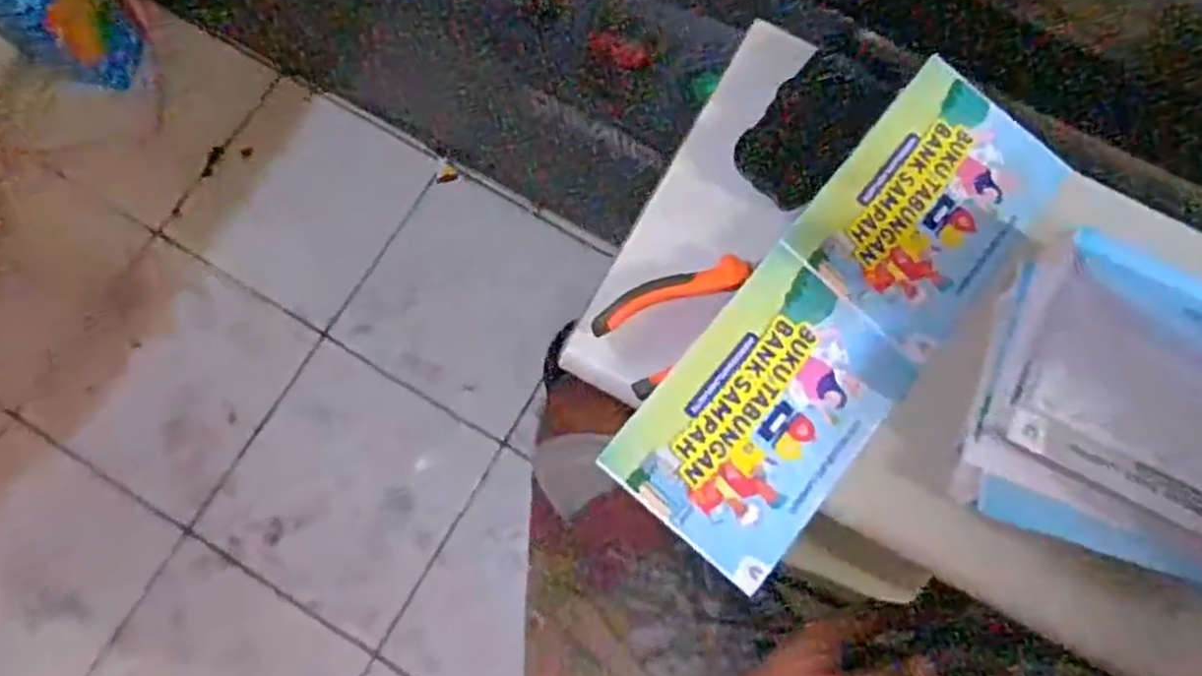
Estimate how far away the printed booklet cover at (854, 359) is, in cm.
42.7
